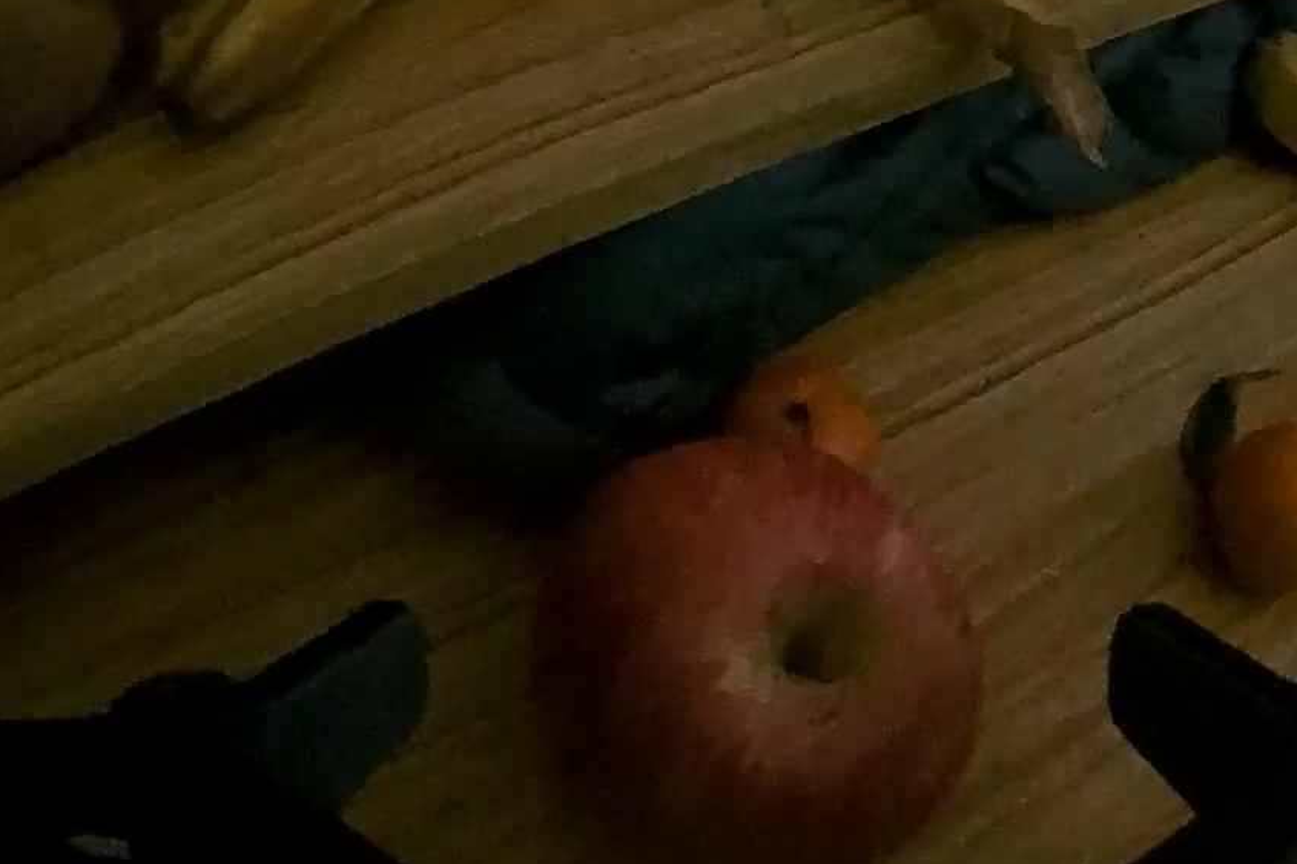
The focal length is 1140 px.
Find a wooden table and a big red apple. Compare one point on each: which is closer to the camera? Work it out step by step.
Wooden table: at (1065, 382), depth ≈ 23.4 cm
Big red apple: at (759, 657), depth ≈ 14.9 cm
Depths: 14.9 < 23.4
Closer: big red apple
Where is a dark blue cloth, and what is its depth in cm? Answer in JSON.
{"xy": [759, 241], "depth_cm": 19.5}
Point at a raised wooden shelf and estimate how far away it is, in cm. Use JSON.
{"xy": [603, 105], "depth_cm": 18.3}
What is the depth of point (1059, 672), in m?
0.198
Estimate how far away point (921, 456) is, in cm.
22.3
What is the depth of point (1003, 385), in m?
0.233
